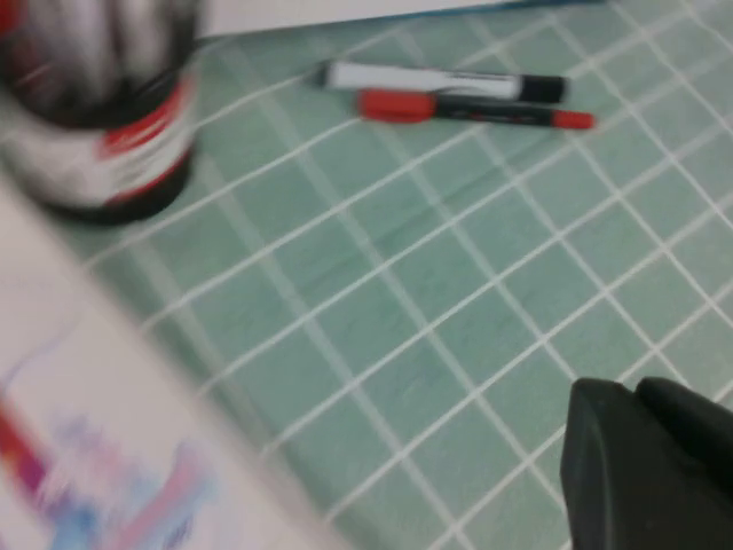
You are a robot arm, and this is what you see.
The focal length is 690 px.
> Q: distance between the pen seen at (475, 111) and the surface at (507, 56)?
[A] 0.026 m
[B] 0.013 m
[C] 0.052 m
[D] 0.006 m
C
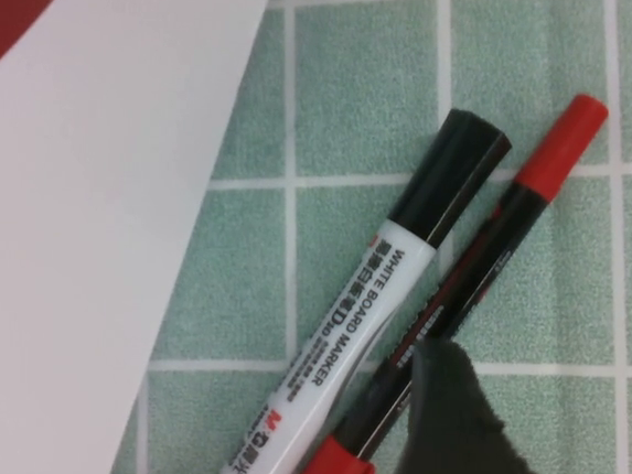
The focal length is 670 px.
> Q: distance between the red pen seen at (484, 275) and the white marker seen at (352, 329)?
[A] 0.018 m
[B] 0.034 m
B
